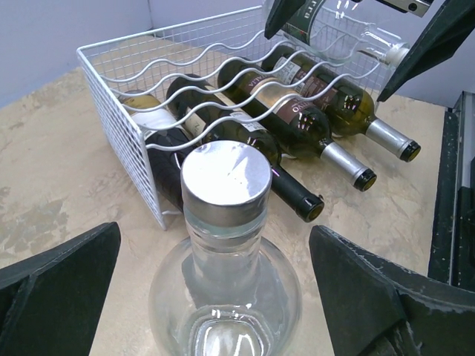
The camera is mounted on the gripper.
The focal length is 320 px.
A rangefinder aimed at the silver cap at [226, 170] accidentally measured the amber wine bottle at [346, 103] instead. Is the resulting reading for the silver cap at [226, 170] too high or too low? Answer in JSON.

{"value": "too high"}

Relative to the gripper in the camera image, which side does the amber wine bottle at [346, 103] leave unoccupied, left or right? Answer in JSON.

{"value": "left"}

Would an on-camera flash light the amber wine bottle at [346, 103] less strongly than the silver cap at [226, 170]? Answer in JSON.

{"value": "yes"}

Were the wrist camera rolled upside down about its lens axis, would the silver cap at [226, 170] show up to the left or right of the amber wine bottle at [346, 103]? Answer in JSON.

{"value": "right"}

